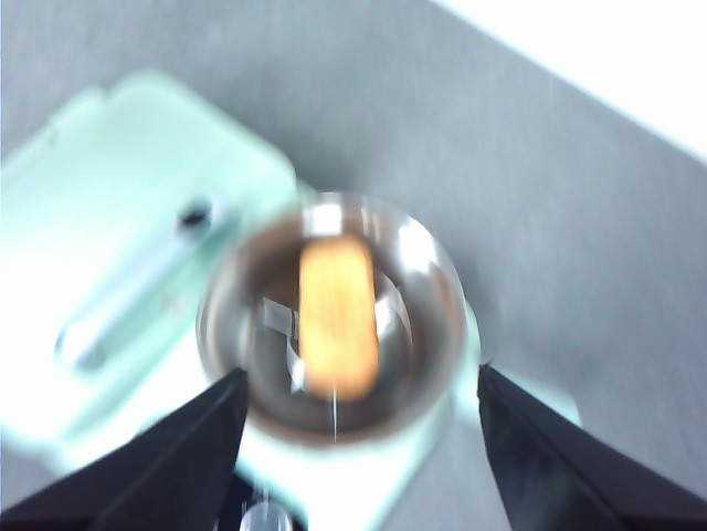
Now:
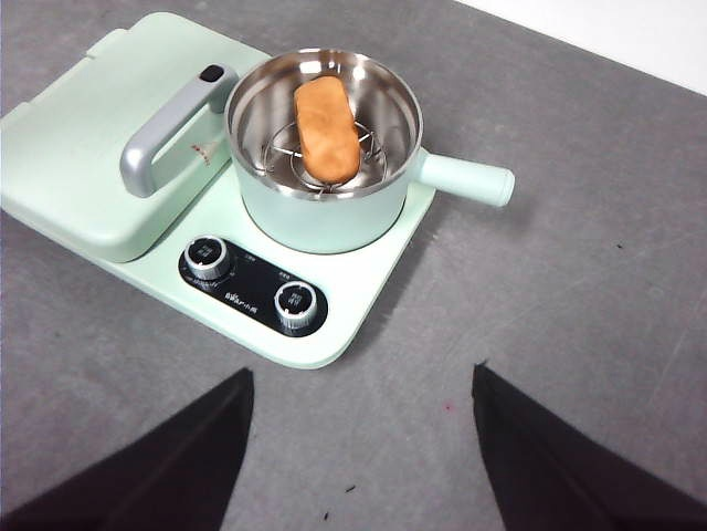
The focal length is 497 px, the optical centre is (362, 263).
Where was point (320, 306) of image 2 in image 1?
out of view
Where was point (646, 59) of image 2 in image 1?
out of view
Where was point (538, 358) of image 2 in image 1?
out of view
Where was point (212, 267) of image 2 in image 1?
hidden
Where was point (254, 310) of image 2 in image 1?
out of view
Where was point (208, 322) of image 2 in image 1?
out of view
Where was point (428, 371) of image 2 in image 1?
out of view
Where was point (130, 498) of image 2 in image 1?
on the gripper
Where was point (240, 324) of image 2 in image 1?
out of view
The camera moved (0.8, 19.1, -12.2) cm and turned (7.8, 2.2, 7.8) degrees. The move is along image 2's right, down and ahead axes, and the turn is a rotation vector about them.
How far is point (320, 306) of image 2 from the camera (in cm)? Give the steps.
Same point in image 1: out of view, so can't triangulate
Depth by eye ≈ 40.5 cm
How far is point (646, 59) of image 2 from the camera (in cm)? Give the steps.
Same point in image 1: out of view, so can't triangulate
Depth by eye ≈ 64.6 cm
